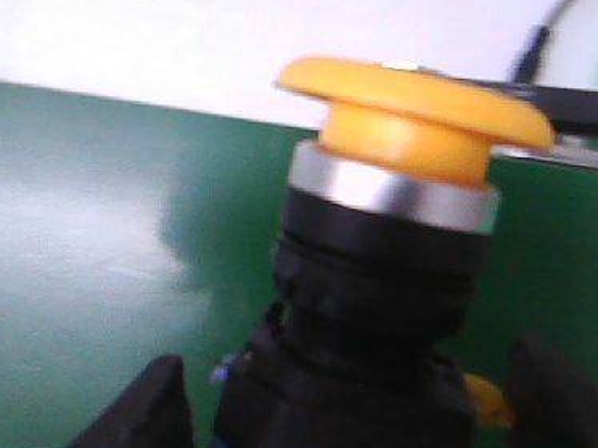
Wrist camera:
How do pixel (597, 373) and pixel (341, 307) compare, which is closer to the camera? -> pixel (341, 307)
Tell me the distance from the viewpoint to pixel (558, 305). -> 19.3 centimetres
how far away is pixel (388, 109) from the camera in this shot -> 9.5 centimetres
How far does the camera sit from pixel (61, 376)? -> 18.9 centimetres
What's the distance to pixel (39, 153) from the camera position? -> 19.2 centimetres
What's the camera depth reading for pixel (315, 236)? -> 9.8 centimetres
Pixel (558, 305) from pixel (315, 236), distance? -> 11.5 centimetres
